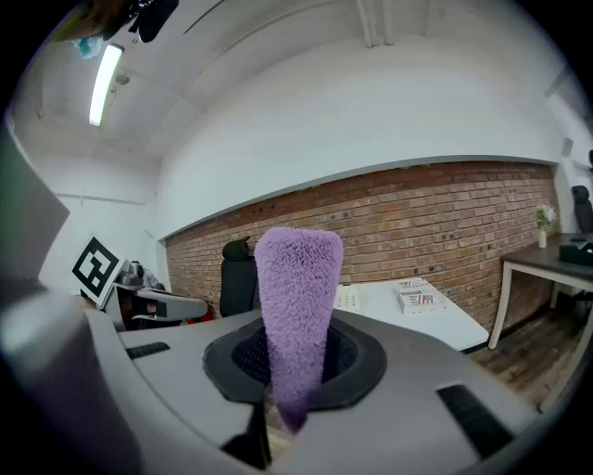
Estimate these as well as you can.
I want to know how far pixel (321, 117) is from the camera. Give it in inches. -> 30.9
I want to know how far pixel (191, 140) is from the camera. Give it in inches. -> 58.6
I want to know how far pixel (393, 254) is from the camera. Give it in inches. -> 29.8
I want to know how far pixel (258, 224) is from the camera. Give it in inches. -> 45.3
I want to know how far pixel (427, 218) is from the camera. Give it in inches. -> 26.4
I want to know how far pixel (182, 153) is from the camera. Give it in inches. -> 62.6
